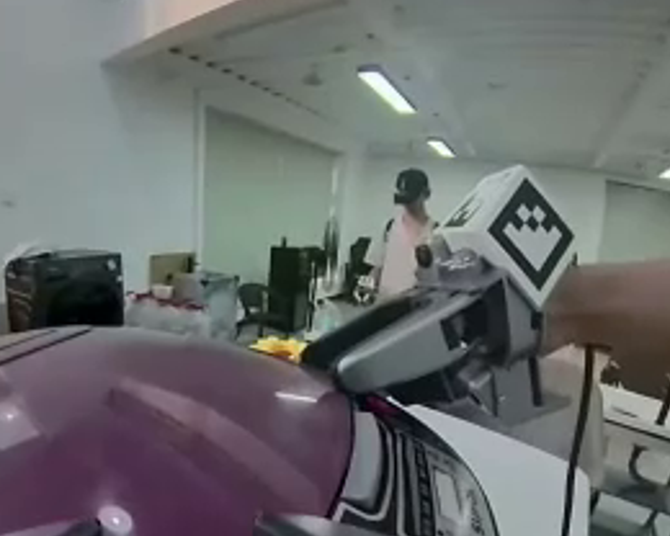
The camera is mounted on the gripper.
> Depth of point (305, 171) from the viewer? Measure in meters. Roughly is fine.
5.8m
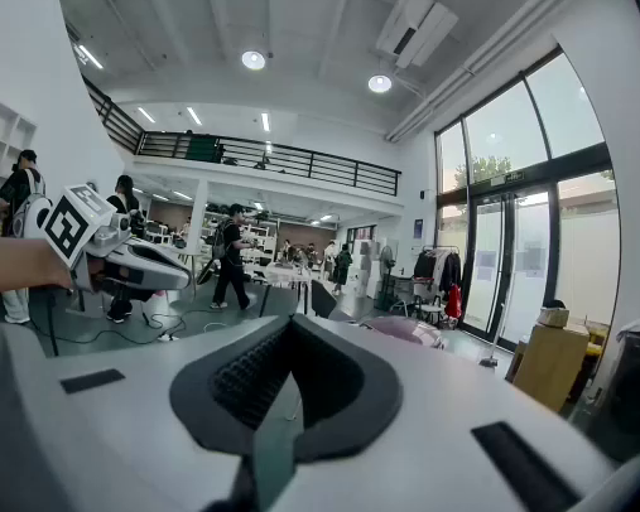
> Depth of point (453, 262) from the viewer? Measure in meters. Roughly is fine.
3.2m
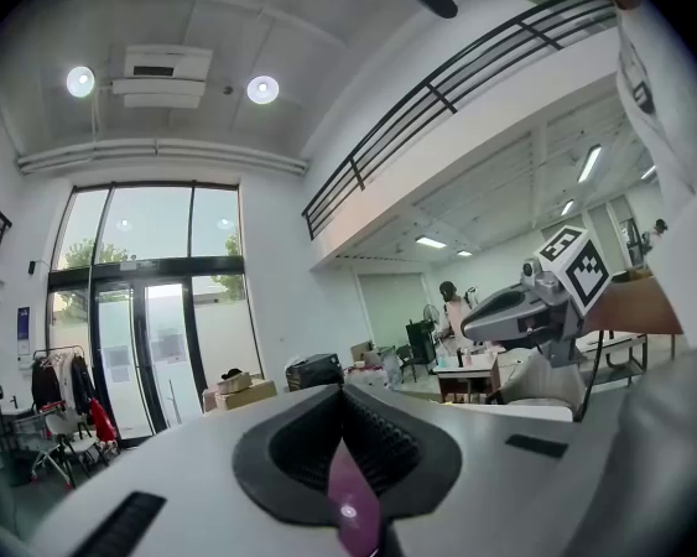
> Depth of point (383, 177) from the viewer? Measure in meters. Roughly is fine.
2.2m
